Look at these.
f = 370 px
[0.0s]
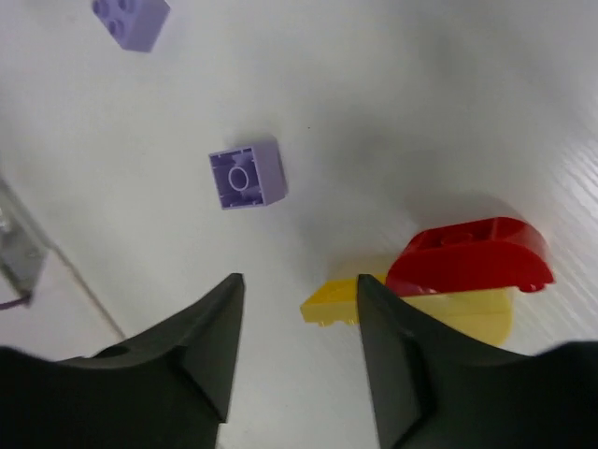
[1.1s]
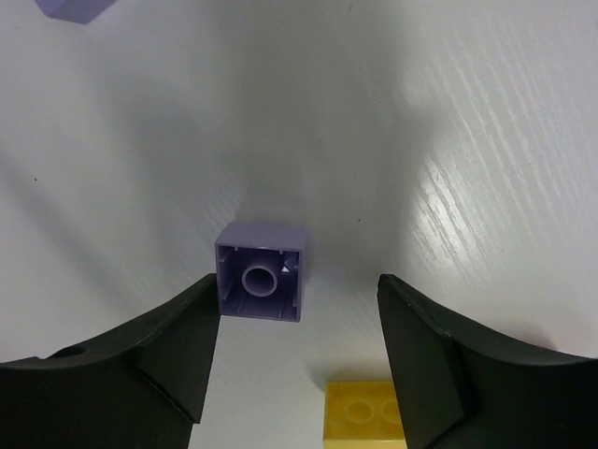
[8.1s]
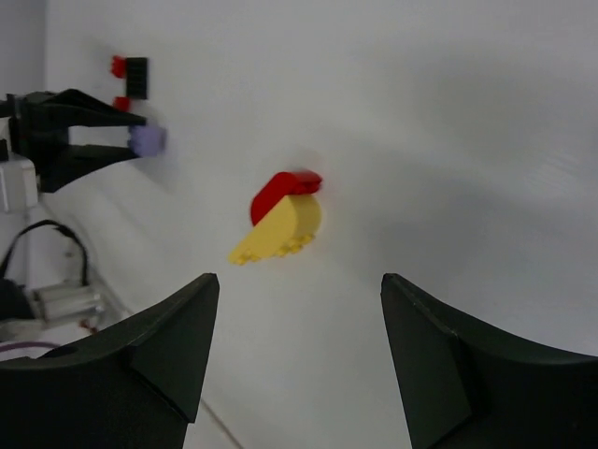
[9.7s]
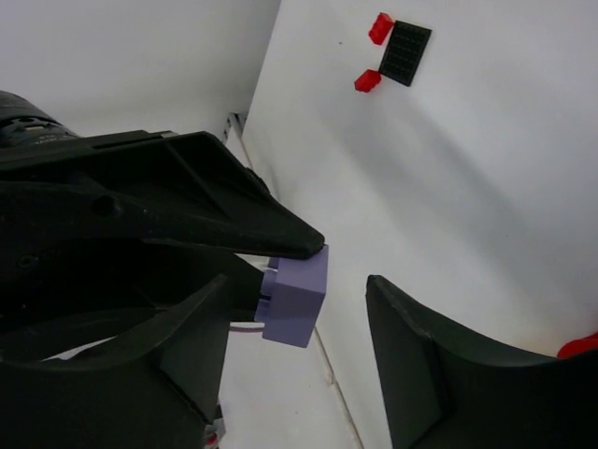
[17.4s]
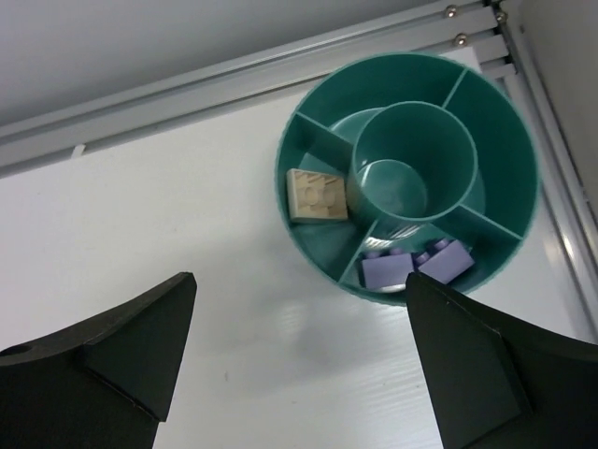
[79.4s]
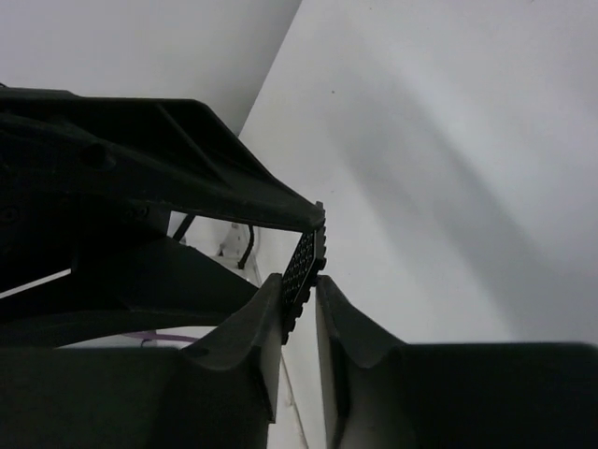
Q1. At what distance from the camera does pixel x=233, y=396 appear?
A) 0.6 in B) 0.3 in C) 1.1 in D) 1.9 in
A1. D) 1.9 in

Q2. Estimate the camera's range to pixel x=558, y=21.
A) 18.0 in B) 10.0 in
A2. B) 10.0 in

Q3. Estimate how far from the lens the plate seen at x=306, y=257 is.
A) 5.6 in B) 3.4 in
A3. A) 5.6 in

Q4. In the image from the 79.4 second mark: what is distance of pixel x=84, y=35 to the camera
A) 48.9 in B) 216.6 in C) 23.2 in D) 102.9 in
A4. C) 23.2 in

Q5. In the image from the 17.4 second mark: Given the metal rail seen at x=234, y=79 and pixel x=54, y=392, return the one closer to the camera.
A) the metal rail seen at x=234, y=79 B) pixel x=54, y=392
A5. B) pixel x=54, y=392

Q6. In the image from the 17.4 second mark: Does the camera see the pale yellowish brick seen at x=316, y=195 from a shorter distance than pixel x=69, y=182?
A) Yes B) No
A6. A) Yes

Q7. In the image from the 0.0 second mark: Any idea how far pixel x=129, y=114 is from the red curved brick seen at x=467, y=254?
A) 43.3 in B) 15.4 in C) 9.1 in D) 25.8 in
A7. C) 9.1 in

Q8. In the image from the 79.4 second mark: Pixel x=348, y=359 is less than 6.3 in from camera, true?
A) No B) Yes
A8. B) Yes

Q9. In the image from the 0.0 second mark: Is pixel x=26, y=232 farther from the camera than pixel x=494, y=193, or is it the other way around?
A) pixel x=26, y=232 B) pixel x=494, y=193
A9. A) pixel x=26, y=232

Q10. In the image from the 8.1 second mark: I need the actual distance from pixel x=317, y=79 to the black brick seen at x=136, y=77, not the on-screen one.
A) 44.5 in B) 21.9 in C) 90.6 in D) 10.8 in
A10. D) 10.8 in

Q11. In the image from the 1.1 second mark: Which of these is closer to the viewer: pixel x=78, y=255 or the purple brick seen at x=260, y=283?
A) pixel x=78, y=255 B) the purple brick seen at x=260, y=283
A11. B) the purple brick seen at x=260, y=283

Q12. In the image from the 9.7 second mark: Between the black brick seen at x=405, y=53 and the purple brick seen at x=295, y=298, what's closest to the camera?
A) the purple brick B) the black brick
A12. A) the purple brick

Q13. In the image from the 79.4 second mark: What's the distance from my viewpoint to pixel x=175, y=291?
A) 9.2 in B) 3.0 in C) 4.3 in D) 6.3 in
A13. D) 6.3 in

